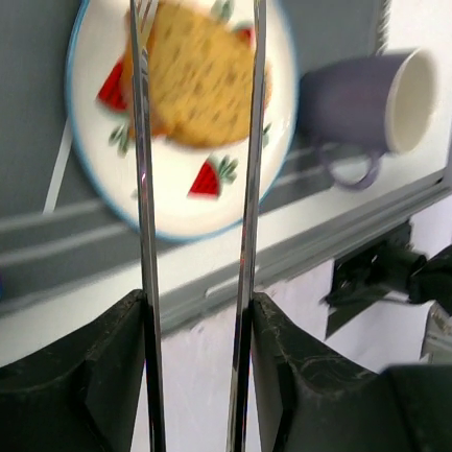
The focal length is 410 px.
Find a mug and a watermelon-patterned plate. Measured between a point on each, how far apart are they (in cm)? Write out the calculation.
Mug: pixel (371, 103), depth: about 32.3 cm
Watermelon-patterned plate: pixel (198, 183), depth: about 32.9 cm
Difference in the image plane: about 15.0 cm
Depth difference = 32.9 - 32.3 = 0.6 cm
Straight-line distance = sqrt(difference in the image plane^2 + depth difference^2) = sqrt(15.0^2 + 0.6^2) = 15.0 cm
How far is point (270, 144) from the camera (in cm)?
36.7
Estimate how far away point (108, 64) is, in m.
0.25
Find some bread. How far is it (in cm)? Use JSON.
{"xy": [201, 65], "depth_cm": 27.2}
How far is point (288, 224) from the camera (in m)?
0.43
